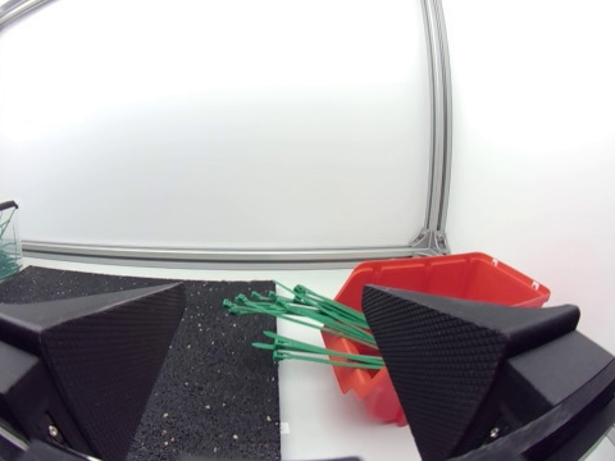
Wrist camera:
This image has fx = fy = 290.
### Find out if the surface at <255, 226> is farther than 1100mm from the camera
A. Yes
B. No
B.

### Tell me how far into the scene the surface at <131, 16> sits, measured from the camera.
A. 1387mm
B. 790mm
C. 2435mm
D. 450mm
D.

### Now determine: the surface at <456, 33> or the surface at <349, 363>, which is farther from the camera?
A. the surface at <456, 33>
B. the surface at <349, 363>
A.

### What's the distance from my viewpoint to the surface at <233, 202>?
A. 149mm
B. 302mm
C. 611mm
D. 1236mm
C.

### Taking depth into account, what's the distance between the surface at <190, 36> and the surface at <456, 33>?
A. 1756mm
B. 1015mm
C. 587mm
C.

